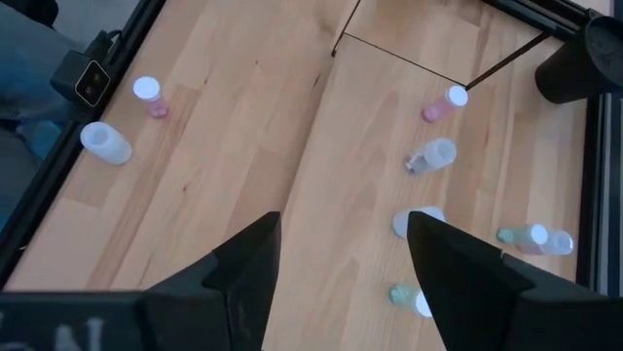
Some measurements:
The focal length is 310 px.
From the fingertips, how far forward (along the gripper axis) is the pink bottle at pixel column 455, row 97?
29 centimeters
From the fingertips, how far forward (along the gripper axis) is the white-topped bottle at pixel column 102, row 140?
21 centimeters
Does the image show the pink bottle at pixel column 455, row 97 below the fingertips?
No
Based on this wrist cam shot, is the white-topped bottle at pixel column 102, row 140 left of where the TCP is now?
Yes
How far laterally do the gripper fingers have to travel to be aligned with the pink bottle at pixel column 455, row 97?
Right: 16 centimeters
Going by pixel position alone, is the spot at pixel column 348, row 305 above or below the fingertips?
Below
